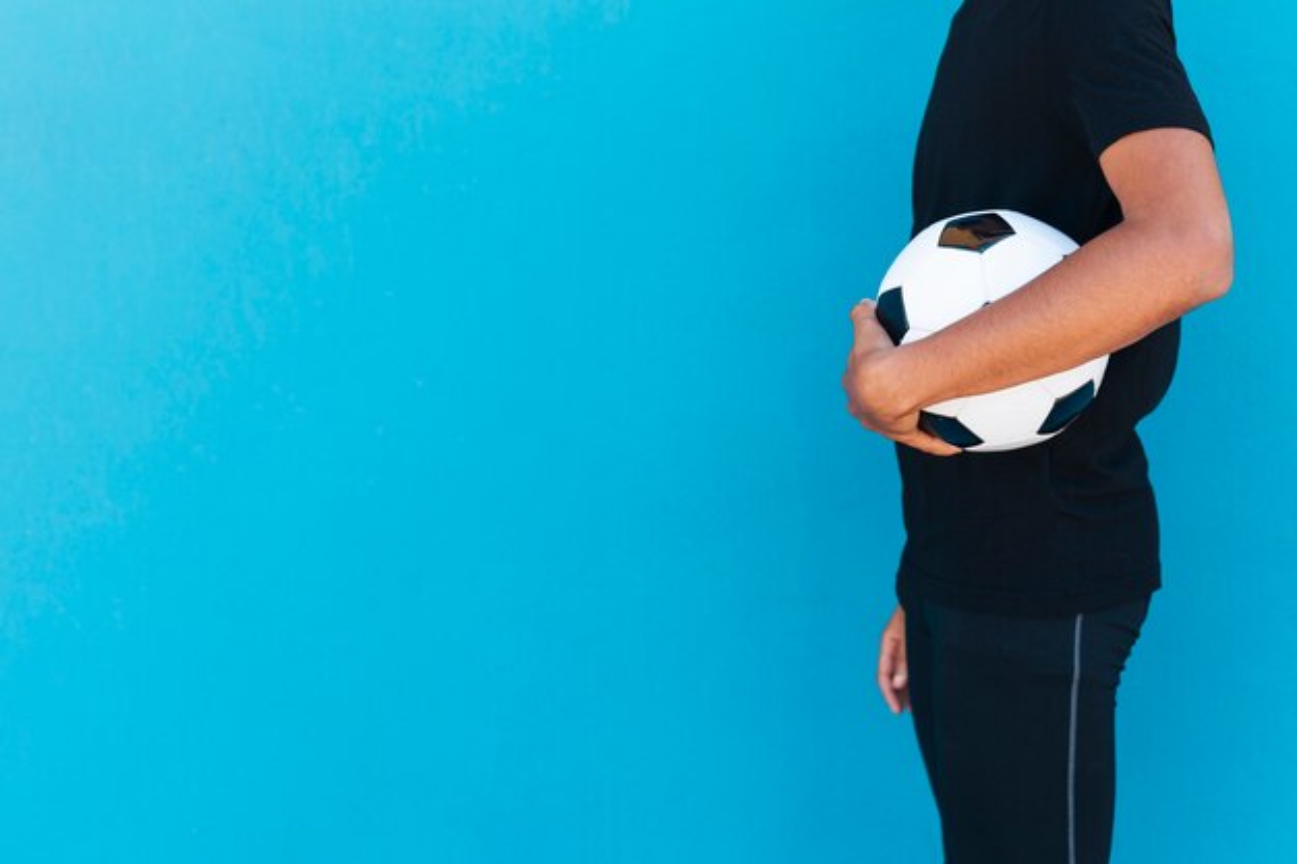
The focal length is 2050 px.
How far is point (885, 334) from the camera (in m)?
1.90
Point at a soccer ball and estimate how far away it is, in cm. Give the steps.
Position in the image: (964, 289)
Edge pixels: (947, 218), (1026, 446)
Size in the image = sqrt((1026 - 947)**2 + (446 - 218)**2) = 241 px
True size ~ 22.0 cm
Depth = focal length * true size / size in the image = 2050 * 22.0 / 241 = 187.1 cm
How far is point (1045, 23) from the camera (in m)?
1.86
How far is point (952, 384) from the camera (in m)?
1.82
